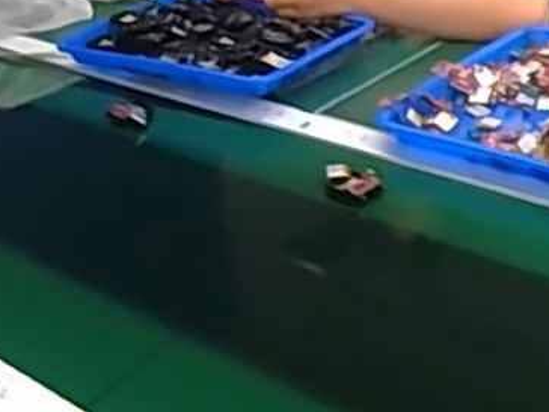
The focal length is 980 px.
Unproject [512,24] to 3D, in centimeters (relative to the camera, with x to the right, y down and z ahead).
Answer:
(27.4, -20.9, 111.0)

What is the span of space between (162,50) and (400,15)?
28.5 centimetres

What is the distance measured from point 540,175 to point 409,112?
0.160 metres

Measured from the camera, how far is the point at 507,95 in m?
0.983

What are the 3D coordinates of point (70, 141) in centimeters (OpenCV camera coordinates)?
(-38.3, -12.6, 186.4)

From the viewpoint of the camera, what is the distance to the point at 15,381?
0.698 meters

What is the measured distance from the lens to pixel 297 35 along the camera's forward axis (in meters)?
1.100

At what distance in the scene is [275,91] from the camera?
105.4 cm

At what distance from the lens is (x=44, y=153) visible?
183.8cm

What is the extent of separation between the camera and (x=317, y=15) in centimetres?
114.1

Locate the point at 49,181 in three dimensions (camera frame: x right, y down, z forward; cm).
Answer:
(-42.8, -5.0, 189.6)

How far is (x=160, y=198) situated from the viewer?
214.8 cm

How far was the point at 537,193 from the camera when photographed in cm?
83.4

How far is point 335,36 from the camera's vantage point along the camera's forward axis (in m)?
1.107

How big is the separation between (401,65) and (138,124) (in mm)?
308
